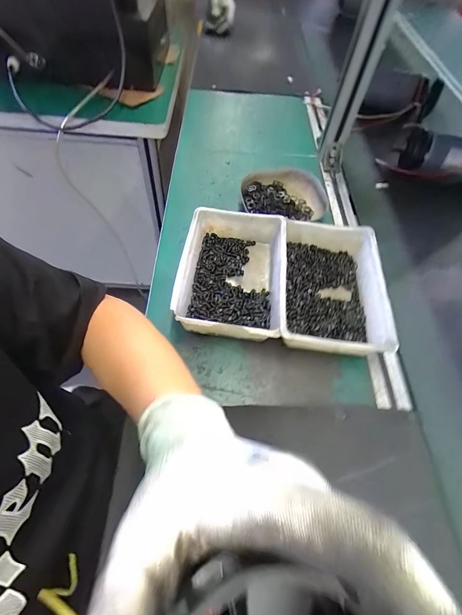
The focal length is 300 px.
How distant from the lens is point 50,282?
27.7cm

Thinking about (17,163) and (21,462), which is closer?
(21,462)

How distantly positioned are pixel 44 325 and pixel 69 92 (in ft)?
2.25

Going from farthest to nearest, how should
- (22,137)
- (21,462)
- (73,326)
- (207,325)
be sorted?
(22,137), (207,325), (73,326), (21,462)

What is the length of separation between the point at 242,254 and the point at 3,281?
31.8 cm

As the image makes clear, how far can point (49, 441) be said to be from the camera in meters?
0.27

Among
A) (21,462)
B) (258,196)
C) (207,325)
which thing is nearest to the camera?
(21,462)

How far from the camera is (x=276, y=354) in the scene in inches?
15.52

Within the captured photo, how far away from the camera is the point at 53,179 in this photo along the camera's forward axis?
764 mm

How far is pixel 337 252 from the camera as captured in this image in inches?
18.70

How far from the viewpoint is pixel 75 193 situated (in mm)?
780

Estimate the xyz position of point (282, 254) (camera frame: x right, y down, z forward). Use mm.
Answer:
(73, -74, 421)

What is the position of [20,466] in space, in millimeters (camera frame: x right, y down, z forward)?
(-159, 120, 226)

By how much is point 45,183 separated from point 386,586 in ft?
3.20

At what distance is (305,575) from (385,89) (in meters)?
0.87

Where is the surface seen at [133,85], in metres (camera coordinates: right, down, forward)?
(-0.228, -0.518, 0.694)

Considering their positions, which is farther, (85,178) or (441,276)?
(85,178)

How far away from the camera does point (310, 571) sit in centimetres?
9.4

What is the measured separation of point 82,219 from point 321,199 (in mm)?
678

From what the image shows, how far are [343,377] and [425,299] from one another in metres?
0.19

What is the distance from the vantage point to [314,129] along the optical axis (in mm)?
715

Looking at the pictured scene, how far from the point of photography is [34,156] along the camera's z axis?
0.72m

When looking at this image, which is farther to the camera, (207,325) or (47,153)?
(47,153)
